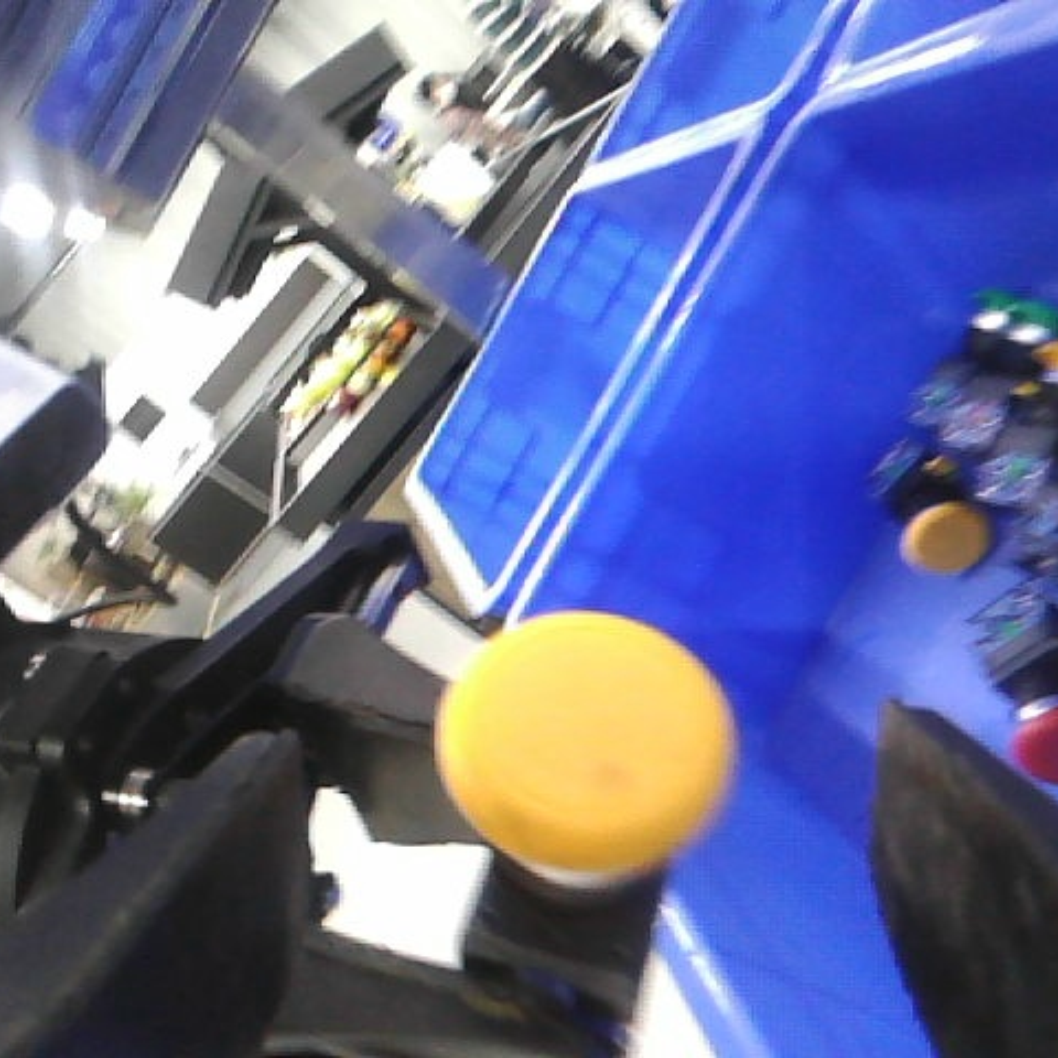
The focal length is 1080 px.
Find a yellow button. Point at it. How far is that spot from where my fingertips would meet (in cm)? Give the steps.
Where the fingertips would meet: pixel (593, 801), depth ≈ 11.7 cm
Yellow button: pixel (585, 732), depth ≈ 14.5 cm
Forward = object depth − fingertip depth = 14.5 − 11.7 = 2.8 cm
Right of the fingertips ≈ 0.0 cm
Down from the fingertips ≈ -0.1 cm
Distance = √(forward² + right² + down²) = √(2.8² + 0.0² + (-0.1)²) = 2.8 cm
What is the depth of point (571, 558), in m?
0.548
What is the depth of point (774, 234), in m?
0.541
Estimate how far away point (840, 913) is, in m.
0.439
